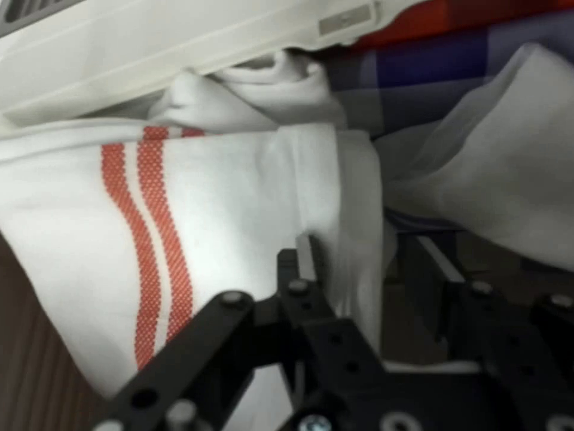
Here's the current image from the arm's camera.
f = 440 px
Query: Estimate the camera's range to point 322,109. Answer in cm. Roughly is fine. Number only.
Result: 18
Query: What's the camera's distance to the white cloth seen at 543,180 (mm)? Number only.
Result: 188
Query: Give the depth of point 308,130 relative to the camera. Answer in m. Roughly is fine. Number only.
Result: 0.16
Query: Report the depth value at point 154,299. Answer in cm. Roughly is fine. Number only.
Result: 19
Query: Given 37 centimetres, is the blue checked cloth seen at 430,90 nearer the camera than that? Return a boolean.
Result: True
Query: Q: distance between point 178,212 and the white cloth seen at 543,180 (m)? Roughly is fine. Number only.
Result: 0.15
